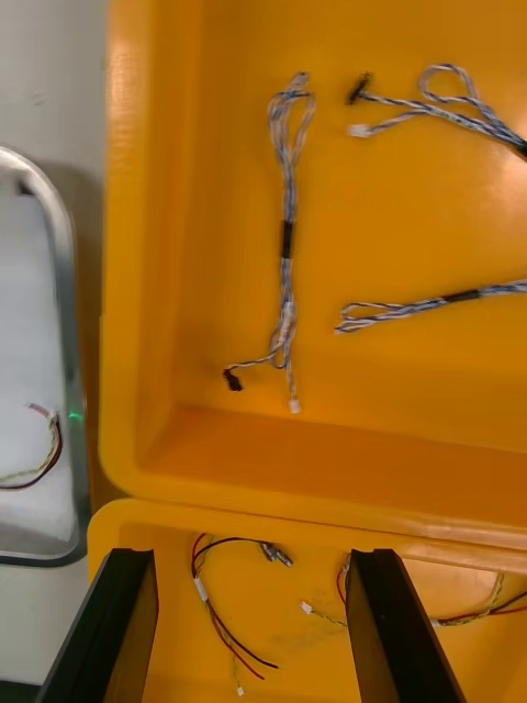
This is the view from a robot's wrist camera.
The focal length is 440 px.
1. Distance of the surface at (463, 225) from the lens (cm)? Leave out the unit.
22.1
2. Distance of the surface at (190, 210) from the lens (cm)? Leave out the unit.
22.6
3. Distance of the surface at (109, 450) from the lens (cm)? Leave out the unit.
20.6
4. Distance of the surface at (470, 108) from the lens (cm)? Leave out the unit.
20.1
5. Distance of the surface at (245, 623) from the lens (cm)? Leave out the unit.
33.5
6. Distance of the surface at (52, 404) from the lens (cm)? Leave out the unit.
26.7
